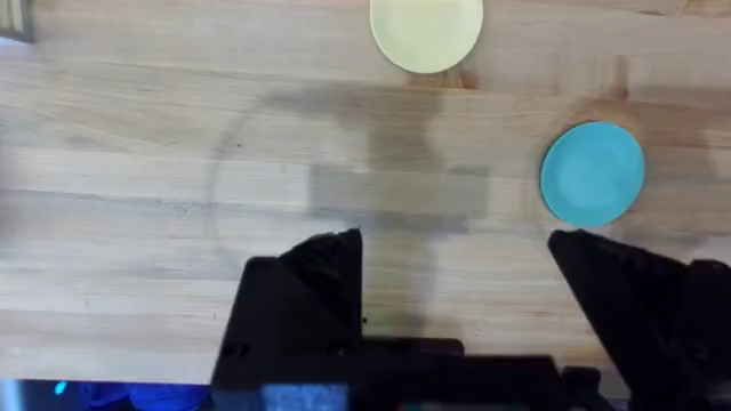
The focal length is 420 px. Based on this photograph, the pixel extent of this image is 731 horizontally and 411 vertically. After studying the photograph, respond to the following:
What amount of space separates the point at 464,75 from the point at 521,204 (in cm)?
15.6

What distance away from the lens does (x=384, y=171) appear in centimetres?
45.6

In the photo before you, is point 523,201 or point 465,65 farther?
point 523,201

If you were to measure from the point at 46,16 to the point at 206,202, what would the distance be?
9.37 inches

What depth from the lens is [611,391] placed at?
0.519 meters

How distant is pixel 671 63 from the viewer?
0.445 meters

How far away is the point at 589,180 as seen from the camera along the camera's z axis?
461 millimetres

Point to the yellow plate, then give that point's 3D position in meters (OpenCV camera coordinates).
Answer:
(426,32), at (0.066, -0.182, 0.427)

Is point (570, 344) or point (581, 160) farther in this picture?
point (570, 344)

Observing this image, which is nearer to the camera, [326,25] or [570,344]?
[326,25]

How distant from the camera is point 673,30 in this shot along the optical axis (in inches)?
17.29

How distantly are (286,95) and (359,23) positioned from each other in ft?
0.345

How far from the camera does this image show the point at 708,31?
441 millimetres

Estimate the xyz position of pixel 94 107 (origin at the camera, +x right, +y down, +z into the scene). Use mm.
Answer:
(-279, -106, 432)

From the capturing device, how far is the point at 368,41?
0.430 metres

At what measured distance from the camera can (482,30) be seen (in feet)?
1.419

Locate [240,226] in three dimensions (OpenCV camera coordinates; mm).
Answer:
(-135, 19, 462)

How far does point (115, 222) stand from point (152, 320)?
4.70 inches
